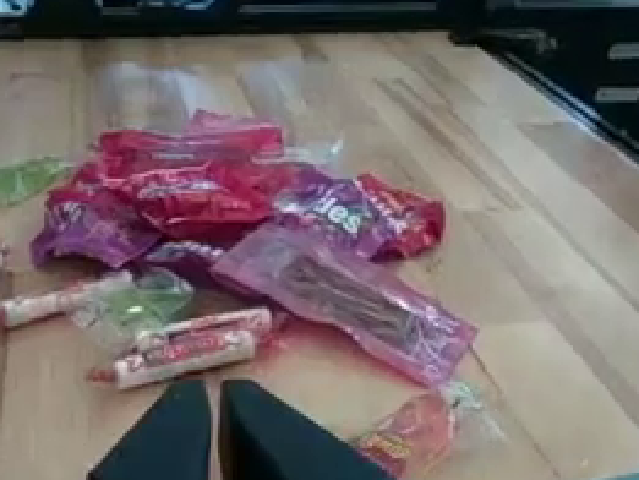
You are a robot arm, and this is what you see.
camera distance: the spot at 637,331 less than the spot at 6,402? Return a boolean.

False

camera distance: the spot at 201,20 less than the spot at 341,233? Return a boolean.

False

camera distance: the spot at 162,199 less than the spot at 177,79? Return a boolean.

True

